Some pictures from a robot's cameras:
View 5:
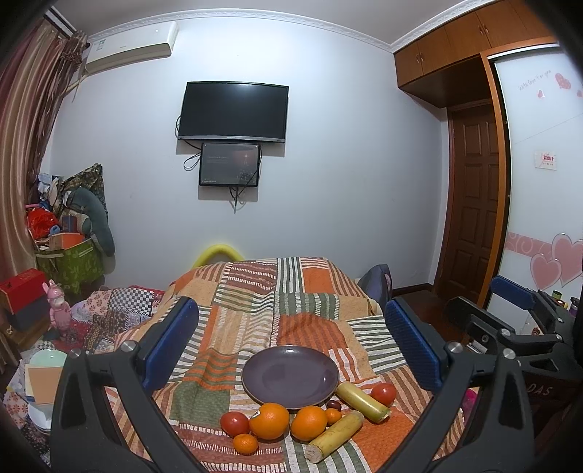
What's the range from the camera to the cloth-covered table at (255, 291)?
About 72 centimetres.
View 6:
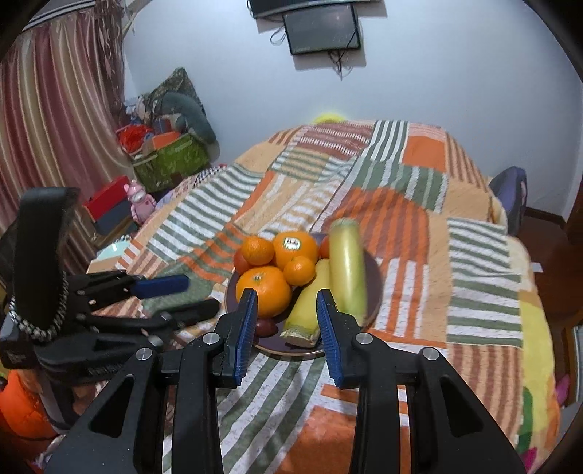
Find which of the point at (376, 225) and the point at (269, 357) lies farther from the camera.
the point at (376, 225)
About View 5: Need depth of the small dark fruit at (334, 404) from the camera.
The small dark fruit at (334, 404) sits about 30 centimetres away.
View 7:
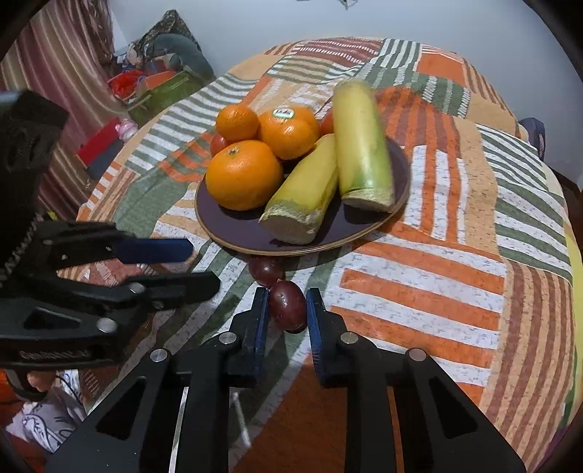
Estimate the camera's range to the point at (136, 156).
It's roughly 31 centimetres from the lens.
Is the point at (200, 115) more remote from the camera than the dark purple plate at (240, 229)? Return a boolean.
True
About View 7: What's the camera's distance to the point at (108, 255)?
Looks like 11 centimetres.
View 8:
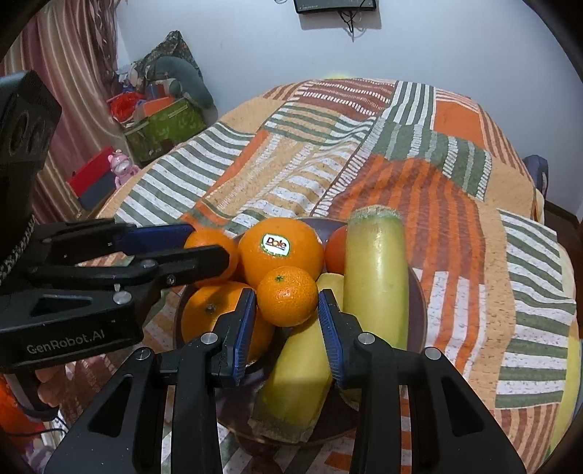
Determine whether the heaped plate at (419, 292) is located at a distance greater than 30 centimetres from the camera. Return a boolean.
False
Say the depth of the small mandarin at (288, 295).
The camera is 11 centimetres from the small mandarin at (288, 295).
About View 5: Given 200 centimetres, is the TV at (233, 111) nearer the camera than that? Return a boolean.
True
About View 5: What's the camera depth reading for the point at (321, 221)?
165 centimetres.
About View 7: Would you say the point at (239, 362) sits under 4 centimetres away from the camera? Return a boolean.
False
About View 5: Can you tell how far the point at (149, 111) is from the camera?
117 centimetres.
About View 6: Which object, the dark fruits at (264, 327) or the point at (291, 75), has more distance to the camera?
The point at (291, 75) lies farther out.
